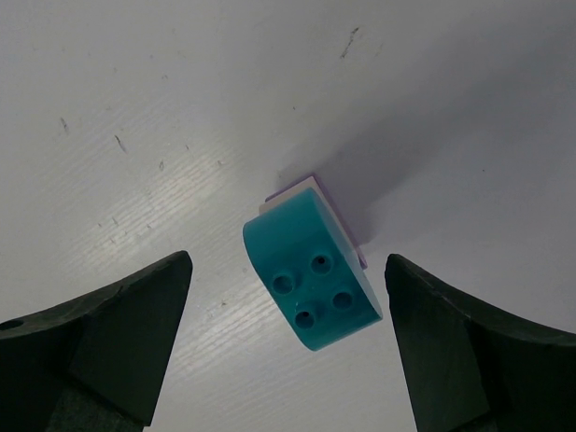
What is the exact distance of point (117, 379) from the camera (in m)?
0.095

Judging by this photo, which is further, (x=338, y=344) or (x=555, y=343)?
(x=338, y=344)

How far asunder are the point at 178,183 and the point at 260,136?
59 mm

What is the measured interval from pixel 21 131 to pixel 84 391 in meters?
0.213

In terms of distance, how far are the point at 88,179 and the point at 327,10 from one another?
0.177 m

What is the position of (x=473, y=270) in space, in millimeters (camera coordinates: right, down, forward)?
(117, 34, 226)

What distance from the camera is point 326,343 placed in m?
0.145

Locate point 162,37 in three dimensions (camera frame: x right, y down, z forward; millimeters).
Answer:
(-72, -102, 210)

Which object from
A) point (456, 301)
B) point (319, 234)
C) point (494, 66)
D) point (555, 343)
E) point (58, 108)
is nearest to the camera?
point (555, 343)

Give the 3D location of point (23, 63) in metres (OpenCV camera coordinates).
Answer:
(-0.157, -0.090, 0.221)

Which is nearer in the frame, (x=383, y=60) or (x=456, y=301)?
(x=456, y=301)

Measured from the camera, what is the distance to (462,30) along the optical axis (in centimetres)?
19.6

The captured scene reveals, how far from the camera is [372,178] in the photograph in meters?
0.219

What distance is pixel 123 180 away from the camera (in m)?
0.233

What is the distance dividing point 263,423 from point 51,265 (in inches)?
7.27

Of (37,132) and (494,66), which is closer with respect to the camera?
(494,66)

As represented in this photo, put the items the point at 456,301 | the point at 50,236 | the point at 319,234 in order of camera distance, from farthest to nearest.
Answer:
the point at 50,236
the point at 319,234
the point at 456,301

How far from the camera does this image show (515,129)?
0.205 m

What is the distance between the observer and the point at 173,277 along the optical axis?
0.440 ft

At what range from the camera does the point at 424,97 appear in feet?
0.675

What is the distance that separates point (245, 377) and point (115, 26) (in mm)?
237

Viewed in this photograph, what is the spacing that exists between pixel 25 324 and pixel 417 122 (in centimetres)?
20.0

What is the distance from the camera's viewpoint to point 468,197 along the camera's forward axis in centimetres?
21.6
